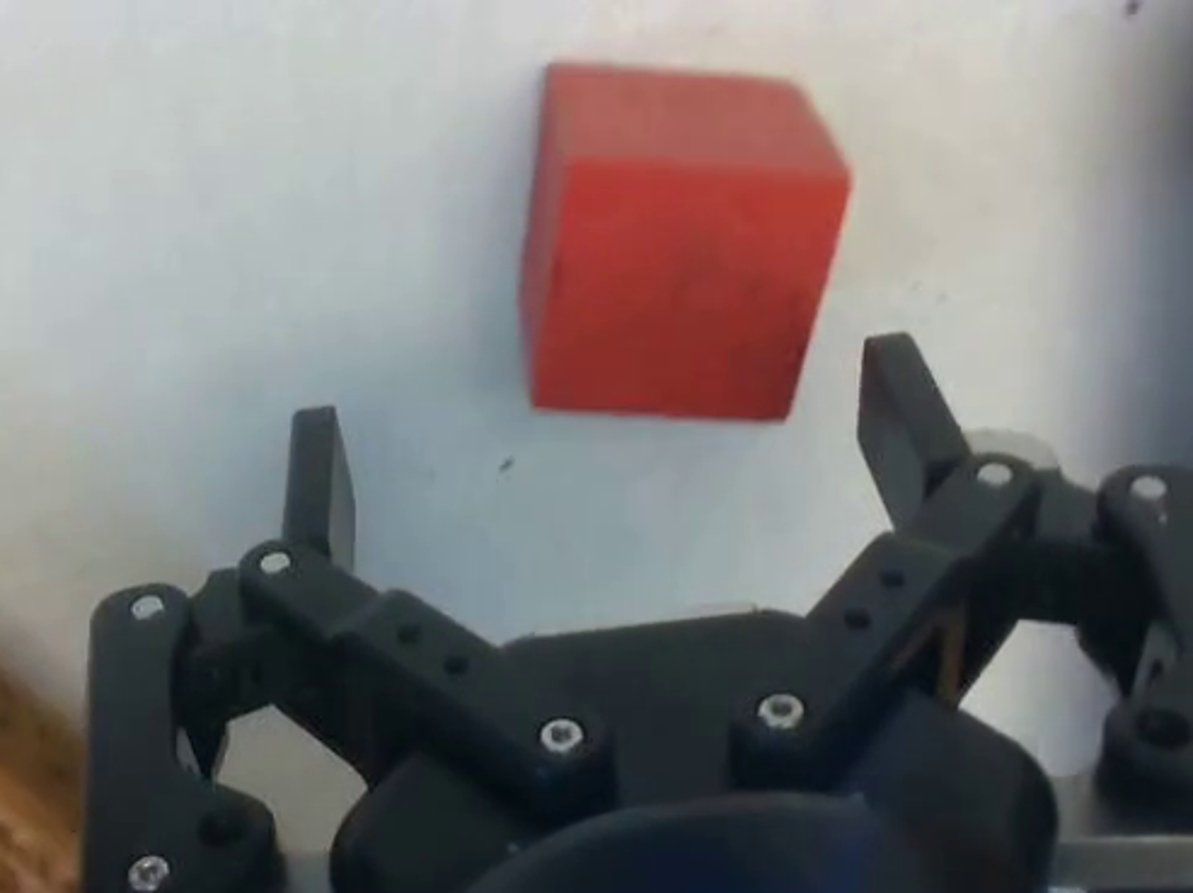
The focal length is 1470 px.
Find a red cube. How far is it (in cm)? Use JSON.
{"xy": [690, 194], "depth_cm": 24.7}
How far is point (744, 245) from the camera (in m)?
0.253
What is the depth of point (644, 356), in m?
0.266
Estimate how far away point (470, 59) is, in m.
0.284
